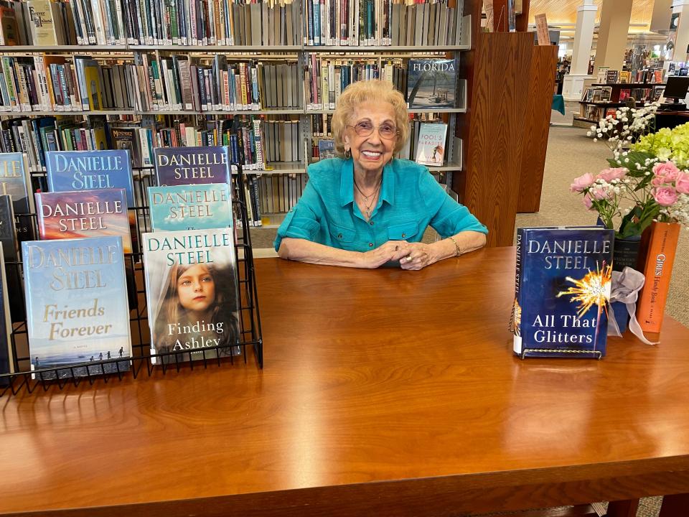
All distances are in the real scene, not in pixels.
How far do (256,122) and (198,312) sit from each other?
3135 millimetres

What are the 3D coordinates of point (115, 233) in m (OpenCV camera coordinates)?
(-0.45, -0.05, 1.00)

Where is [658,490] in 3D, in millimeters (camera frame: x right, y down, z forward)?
(467, 345, 755)

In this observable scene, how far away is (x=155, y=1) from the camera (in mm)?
3361

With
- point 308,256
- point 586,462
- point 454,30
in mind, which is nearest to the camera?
point 586,462

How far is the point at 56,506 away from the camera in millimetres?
630

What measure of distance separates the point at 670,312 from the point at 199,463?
3.19 meters

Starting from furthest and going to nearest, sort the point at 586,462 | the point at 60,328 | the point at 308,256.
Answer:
1. the point at 308,256
2. the point at 60,328
3. the point at 586,462

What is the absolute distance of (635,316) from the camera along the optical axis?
1.07 metres

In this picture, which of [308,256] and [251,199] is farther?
[251,199]

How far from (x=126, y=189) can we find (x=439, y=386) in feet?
2.61

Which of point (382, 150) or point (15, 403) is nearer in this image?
point (15, 403)

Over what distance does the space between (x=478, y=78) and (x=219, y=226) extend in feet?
9.99

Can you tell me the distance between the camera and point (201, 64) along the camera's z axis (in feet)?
12.2

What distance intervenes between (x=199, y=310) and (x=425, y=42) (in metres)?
3.33

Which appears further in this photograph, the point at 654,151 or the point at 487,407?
the point at 654,151

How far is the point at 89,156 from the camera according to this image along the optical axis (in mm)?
1109

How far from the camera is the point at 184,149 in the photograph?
46.2 inches

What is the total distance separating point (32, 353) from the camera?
845 mm

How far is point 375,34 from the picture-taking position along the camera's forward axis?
3.56 m

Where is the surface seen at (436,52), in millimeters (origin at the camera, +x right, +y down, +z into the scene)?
(714, -1597, 3926)

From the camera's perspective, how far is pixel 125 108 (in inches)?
145

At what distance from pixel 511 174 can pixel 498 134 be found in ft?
1.02
